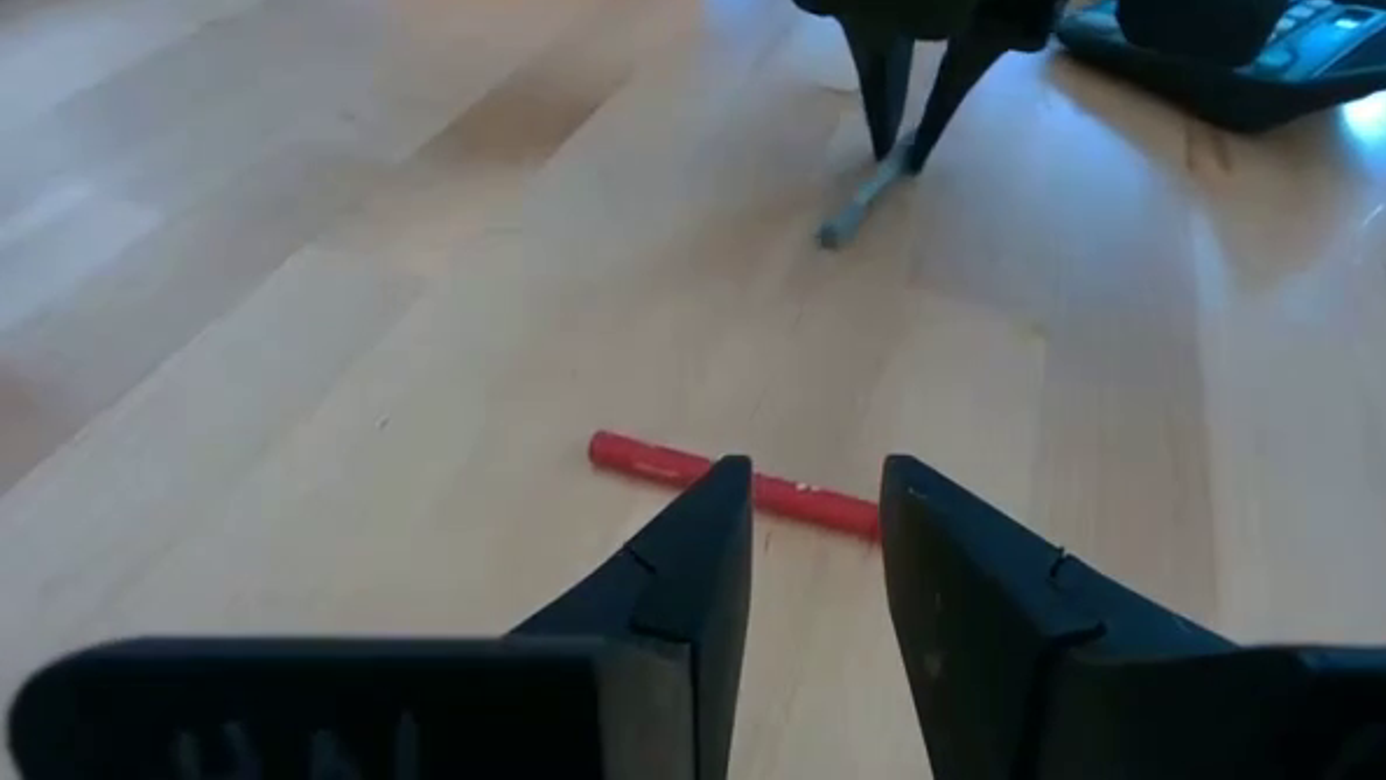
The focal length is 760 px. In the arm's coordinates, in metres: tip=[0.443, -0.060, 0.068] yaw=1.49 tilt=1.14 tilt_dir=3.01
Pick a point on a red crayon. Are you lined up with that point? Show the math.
Red crayon: at (642, 458)
Going straight down, the gripper lands at: (772, 687)
Gap right in the image: about -0.033 m
Gap up in the image: about 0.056 m
Image right, in the arm's axes = (cos(yaw), sin(yaw)) = (cos(1.49), sin(1.49)) = (0.081, 0.997)
Image up, in the arm's axes = (-sin(yaw), cos(yaw)) = (-0.997, 0.081)
Move = gap right * image right + gap up * image up = -0.033 * (0.081, 0.997) + 0.056 * (-0.997, 0.081) = (-0.059, -0.028) m
Target = tip + move = (0.443, -0.060) + (-0.059, -0.028) = (0.384, -0.088) m
Distance to move = sqrt((-0.059)^2 + (-0.028)^2) = 0.065 m
Lined up (within 0.02 m)? 0.065 >= 0.02, so no
